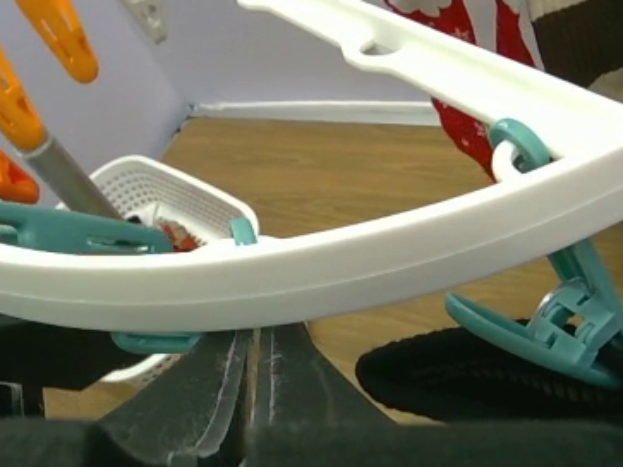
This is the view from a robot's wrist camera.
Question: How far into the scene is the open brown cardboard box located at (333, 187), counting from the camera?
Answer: I can't answer that: there isn't an open brown cardboard box in the photo.

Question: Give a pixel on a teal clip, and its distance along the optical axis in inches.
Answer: (558, 316), 6.0 inches

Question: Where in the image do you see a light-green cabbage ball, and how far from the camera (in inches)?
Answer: There isn't a light-green cabbage ball in this view.

